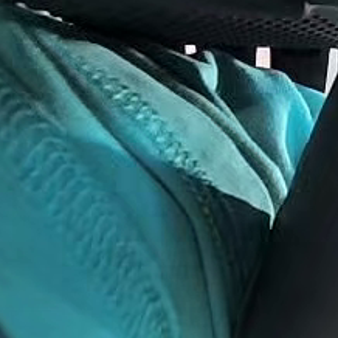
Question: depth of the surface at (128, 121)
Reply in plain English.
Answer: Roughly 7.8 centimeters.

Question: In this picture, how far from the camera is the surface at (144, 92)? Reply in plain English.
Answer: Depth: 8.2 centimeters.

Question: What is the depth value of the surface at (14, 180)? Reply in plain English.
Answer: Roughly 7.3 centimeters from the viewpoint.

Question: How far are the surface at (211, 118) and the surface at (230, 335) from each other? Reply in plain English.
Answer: ~3.8 centimeters

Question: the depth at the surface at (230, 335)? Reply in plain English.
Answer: The depth is 7.7 centimeters.

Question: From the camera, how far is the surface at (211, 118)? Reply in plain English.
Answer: Roughly 8.8 centimeters from the viewpoint.

